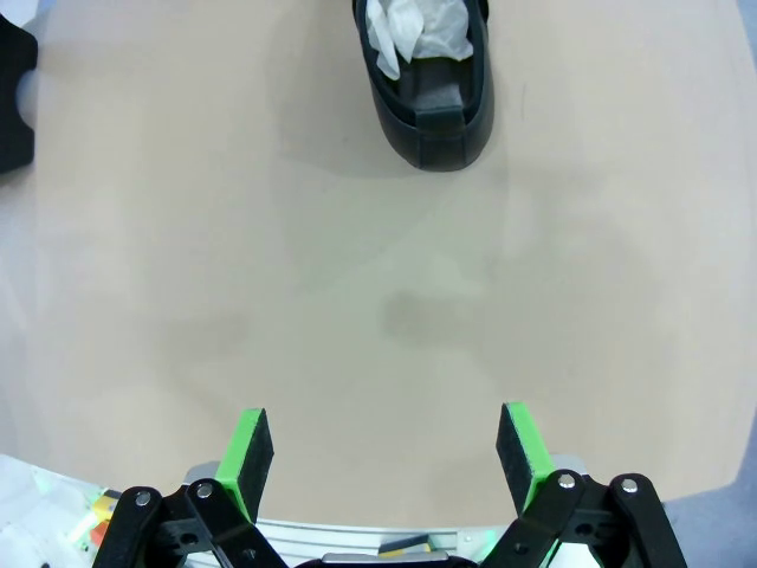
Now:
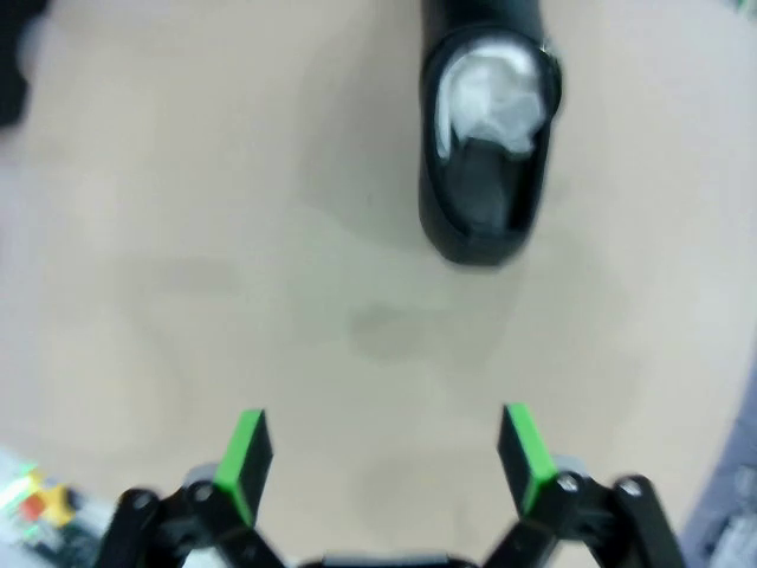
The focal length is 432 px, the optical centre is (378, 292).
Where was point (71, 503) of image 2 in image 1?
hidden
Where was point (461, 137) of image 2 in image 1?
[408, 59]
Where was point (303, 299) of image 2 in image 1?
[307, 249]
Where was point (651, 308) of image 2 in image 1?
[650, 188]
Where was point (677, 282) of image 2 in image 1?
[670, 158]
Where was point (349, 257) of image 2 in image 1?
[341, 199]
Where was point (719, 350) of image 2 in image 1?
[737, 222]
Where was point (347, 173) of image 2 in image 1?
[322, 125]
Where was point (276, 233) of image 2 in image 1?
[271, 194]
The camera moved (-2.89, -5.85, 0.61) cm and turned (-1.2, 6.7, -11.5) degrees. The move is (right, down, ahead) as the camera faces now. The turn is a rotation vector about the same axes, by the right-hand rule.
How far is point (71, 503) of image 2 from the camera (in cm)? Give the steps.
Same point in image 1: hidden, so can't triangulate
Depth by eye: about 52.0 cm
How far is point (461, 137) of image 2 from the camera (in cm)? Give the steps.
Same point in image 1: (408, 59)
Lens distortion: too large to triangulate
Depth by eye: about 24.1 cm
